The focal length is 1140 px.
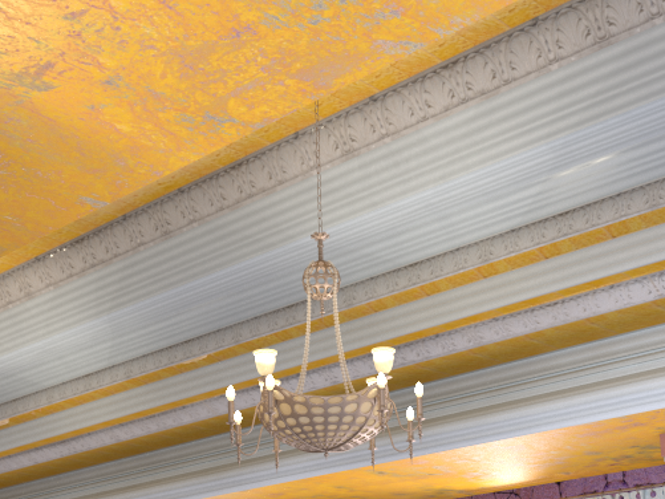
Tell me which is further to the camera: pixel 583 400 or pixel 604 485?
pixel 604 485

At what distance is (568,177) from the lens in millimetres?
6348

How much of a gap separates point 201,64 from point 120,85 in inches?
9.2

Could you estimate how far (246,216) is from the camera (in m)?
7.47

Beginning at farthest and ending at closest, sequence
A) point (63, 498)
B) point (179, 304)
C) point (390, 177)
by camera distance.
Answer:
point (63, 498)
point (179, 304)
point (390, 177)

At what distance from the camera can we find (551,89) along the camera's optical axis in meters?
6.00

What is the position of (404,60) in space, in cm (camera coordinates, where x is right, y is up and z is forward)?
(38, 96, 631)

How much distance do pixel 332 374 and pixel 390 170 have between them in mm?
1845

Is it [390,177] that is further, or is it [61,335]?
[61,335]

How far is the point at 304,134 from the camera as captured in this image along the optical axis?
6.99 m

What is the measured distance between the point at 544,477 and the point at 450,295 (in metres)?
2.40

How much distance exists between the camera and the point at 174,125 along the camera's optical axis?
127 inches

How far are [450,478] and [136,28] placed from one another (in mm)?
6425

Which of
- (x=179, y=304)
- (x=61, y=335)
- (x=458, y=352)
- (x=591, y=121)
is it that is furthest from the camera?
(x=61, y=335)

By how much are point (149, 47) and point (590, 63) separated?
345 cm

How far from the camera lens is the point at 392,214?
6.94 m

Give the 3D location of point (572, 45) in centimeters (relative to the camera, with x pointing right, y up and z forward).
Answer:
(119, 97, 587)

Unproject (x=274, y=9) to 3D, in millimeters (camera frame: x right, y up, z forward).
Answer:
(-127, 520, 2731)

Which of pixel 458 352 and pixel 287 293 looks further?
pixel 287 293

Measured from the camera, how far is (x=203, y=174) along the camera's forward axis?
756 cm

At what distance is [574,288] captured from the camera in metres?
6.55

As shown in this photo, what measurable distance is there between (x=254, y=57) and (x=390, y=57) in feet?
1.09

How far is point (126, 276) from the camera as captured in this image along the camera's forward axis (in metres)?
8.32
